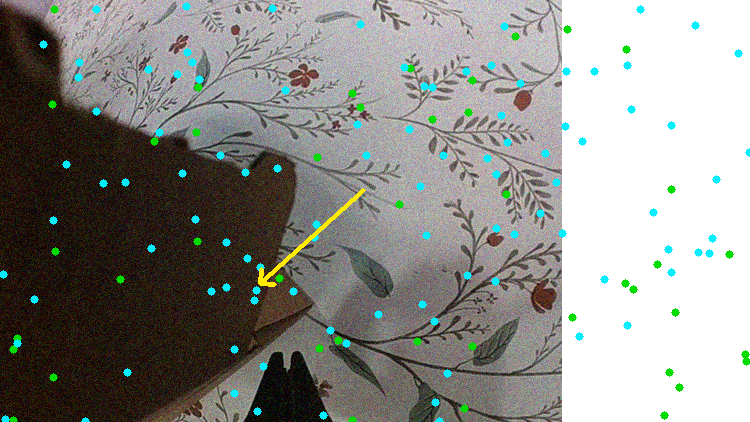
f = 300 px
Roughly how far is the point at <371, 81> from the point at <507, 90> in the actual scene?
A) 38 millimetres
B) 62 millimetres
B
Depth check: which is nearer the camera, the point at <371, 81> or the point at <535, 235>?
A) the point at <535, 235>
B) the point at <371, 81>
A
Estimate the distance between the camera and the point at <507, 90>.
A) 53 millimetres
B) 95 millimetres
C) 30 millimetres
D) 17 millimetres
B
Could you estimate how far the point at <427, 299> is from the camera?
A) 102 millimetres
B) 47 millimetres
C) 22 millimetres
A
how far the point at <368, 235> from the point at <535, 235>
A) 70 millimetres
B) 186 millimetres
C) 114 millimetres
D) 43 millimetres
A
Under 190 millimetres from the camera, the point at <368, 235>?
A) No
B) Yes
B
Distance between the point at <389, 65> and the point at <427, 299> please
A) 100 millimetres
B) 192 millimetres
A
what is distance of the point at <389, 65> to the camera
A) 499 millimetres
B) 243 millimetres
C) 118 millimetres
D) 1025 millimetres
C
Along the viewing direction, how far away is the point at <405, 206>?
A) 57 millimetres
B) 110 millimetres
B
